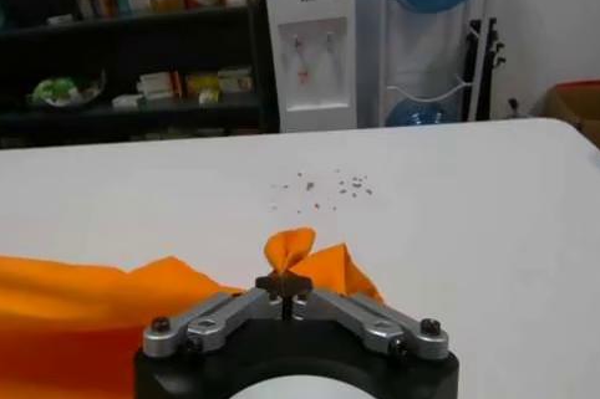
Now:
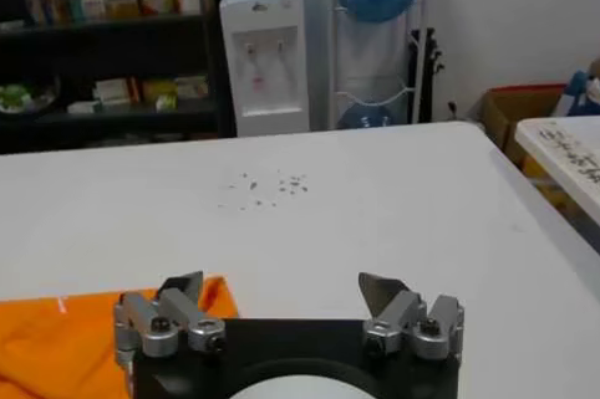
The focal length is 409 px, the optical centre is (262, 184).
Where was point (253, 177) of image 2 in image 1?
[309, 176]
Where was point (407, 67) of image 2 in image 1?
[464, 61]
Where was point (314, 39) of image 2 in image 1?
[363, 31]
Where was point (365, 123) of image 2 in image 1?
[416, 120]
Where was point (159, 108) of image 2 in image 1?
[202, 102]
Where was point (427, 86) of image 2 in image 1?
[486, 81]
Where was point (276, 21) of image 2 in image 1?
[325, 12]
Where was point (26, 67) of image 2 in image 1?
[74, 61]
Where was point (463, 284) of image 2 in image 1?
[576, 315]
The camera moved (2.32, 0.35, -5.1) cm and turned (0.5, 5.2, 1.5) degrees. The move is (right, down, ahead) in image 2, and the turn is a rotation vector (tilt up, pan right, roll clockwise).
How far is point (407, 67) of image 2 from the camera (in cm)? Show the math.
Match in image 1: (464, 61)
Lens distortion: small
With the camera's turn undone = (464, 61) rotated by (-0.5, -5.2, -1.5) degrees = (416, 65)
Shift in x = 416 - 407 = 9 px, too small to triangulate
Depth: about 185.2 cm
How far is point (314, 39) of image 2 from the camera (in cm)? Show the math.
Match in image 1: (363, 31)
Lens distortion: small
With the camera's turn undone = (363, 31) rotated by (-0.5, -5.2, -1.5) degrees = (320, 36)
Shift in x = 320 - 314 = 6 px, too small to triangulate
Depth: about 185.1 cm
